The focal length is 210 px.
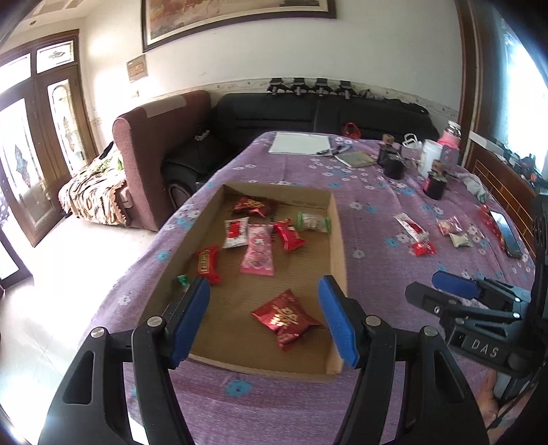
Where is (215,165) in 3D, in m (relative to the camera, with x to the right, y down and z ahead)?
(-0.330, -0.407, 1.396)

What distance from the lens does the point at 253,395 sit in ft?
0.501

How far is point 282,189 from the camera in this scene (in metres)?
0.373

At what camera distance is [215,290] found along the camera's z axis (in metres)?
0.250

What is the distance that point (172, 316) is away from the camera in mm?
80

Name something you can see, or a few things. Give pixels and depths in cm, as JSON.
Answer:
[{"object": "red foil packet", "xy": [286, 317], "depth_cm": 19.9}, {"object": "shallow cardboard tray", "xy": [337, 240], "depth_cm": 27.4}]

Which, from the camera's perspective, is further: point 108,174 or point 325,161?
point 108,174

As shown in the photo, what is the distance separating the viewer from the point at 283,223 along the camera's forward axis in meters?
0.318

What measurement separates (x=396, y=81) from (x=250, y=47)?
124.7cm

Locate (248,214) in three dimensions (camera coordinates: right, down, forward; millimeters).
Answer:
(-25, -18, 364)

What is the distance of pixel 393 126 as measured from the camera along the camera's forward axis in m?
1.250

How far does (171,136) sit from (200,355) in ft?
4.802

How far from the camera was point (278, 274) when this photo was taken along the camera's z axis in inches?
10.50

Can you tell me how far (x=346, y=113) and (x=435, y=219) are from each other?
4.209ft

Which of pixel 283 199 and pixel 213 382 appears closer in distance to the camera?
pixel 213 382

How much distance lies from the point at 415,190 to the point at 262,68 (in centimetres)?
162.2

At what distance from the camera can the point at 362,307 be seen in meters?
0.222

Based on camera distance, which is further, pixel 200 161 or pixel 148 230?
pixel 148 230
